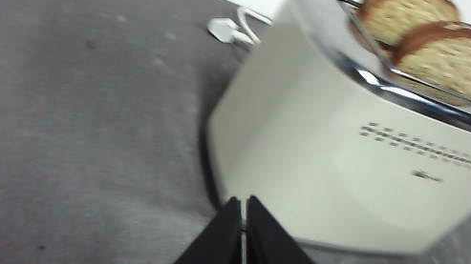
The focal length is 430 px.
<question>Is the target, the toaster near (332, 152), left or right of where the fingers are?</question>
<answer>right</answer>
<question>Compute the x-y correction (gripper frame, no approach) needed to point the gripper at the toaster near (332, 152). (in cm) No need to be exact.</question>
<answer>right: 6 / down: 7</answer>
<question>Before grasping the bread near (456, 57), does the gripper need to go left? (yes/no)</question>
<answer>no</answer>
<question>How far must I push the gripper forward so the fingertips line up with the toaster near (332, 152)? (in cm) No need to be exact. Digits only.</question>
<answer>17</answer>
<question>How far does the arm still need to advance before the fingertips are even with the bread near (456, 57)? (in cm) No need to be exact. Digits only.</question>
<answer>20</answer>
